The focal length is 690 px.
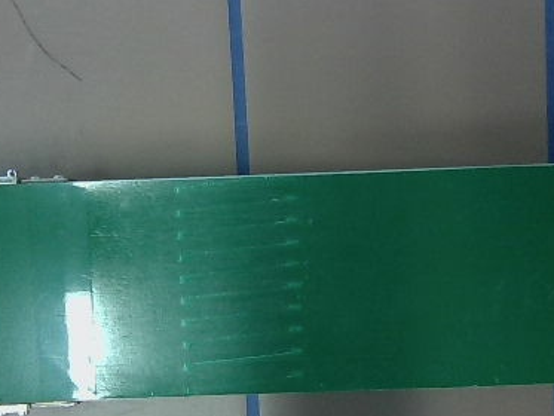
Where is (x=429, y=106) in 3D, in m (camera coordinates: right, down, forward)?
(0.118, -0.078, 0.546)

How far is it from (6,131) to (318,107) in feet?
0.798

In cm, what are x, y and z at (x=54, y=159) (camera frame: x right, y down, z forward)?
(-17.4, -3.8, 53.2)

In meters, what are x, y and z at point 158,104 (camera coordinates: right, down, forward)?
(-0.092, -0.080, 0.537)

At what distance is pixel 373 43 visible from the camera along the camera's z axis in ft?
1.792

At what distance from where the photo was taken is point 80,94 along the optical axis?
21.07 inches

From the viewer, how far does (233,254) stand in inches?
18.45

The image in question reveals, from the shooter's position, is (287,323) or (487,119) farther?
(487,119)

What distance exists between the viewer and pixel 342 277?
47.1cm

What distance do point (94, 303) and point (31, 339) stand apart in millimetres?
49

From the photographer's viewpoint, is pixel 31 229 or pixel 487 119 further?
pixel 487 119

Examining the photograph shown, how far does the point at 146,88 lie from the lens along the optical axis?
0.537m

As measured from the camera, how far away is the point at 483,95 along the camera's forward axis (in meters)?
0.549

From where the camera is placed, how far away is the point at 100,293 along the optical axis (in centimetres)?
46.3

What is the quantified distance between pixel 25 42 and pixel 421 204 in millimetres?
324

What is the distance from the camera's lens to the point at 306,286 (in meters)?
0.469

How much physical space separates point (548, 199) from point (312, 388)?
8.11 inches

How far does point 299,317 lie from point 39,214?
0.191m

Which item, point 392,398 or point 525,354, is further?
point 392,398

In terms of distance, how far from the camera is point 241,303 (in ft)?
1.533

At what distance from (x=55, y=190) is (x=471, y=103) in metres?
0.320
